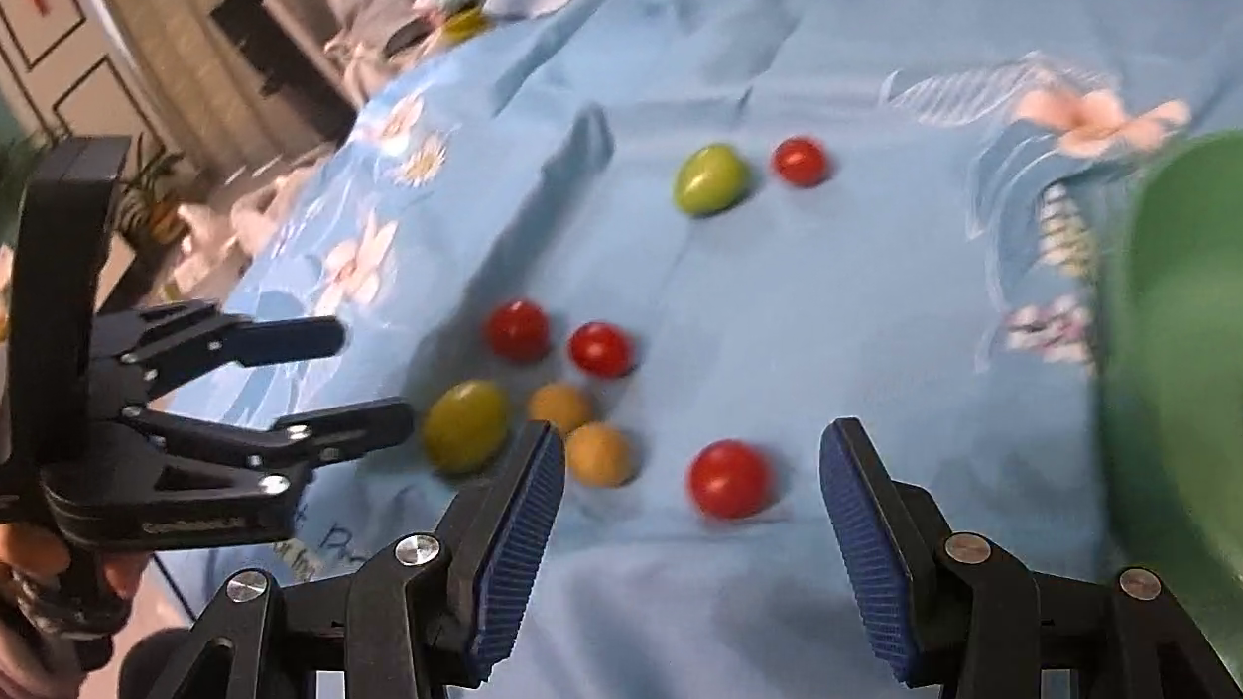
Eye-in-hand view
Which of the red tomato located at (730, 478) or the green fruit located at (713, 178) sits with a smaller gap to the image's upper border?
[A] the red tomato [B] the green fruit
Answer: B
Moving straight from the camera at a steady speed, which of the red tomato located at (730, 478) or the green fruit located at (713, 178) would be reached sooner?
[A] the red tomato [B] the green fruit
Answer: A
